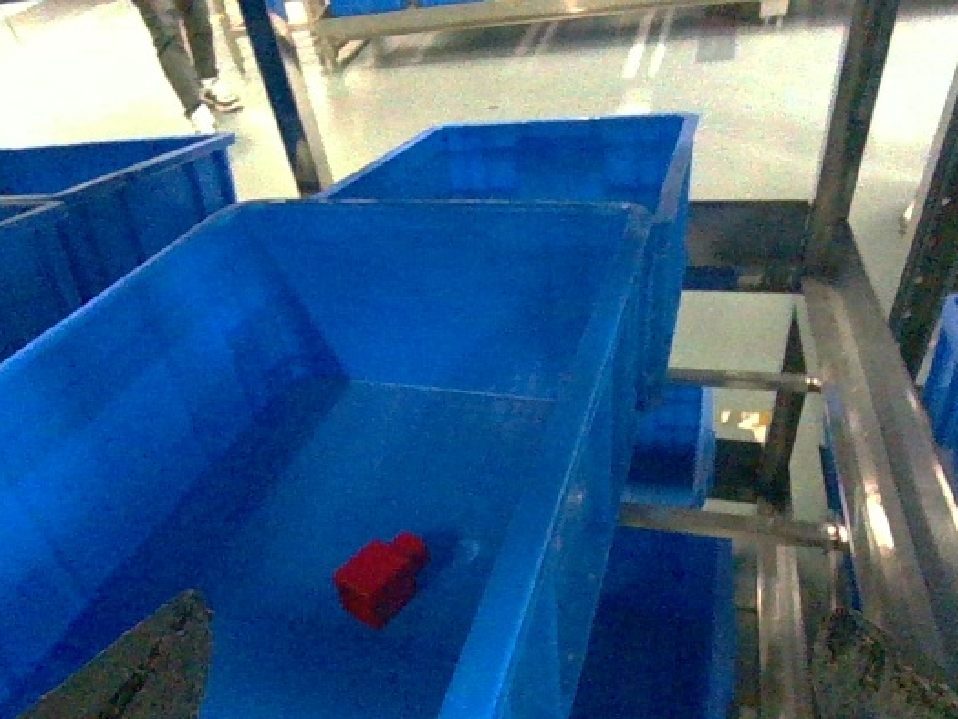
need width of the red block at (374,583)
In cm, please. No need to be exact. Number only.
4
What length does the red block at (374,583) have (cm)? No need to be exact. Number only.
6
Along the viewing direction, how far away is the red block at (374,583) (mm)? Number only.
428
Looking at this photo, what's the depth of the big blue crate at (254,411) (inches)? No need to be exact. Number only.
24
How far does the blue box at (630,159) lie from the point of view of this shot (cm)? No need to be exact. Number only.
88
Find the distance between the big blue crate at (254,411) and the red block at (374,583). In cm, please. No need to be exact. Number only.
25
